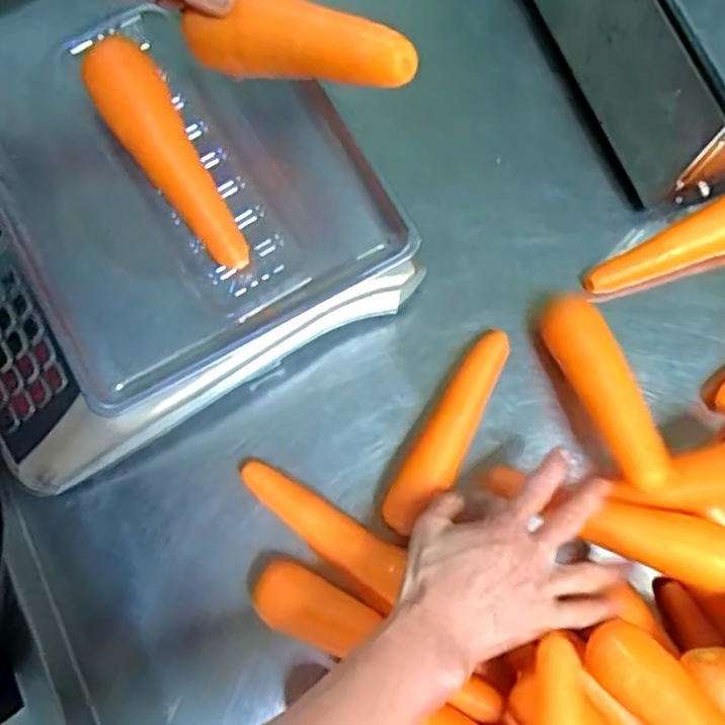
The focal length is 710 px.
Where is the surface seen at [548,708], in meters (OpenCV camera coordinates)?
(0.108, 0.201, 0.415)

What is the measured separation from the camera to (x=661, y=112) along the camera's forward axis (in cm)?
52.2

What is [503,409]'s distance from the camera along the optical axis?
57.0 centimetres

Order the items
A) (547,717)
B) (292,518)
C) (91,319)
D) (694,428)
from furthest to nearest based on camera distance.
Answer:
(694,428), (292,518), (91,319), (547,717)

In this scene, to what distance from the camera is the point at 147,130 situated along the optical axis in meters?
0.468

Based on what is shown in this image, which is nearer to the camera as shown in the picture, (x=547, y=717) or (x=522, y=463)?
(x=547, y=717)

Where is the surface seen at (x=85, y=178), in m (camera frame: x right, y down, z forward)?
(-0.194, -0.128, 0.499)

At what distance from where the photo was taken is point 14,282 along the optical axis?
0.513 m

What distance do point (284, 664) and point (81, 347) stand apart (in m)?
0.271

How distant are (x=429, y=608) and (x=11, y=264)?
0.375 m

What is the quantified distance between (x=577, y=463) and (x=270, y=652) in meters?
0.277

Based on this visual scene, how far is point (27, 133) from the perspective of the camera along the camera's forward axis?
0.498 metres

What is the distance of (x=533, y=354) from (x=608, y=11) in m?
0.262

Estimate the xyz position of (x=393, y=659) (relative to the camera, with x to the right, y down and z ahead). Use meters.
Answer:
(0.017, 0.164, 0.394)

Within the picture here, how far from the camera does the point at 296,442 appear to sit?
570 mm

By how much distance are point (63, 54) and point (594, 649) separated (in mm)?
526

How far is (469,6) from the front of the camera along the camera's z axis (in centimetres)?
65.4

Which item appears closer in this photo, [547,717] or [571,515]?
[547,717]

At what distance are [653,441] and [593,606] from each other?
0.390 feet

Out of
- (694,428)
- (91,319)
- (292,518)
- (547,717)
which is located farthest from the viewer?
(694,428)

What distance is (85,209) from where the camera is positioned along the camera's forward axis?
1.624 ft

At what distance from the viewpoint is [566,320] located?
0.539 m

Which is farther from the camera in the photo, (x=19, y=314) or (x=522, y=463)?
(x=522, y=463)
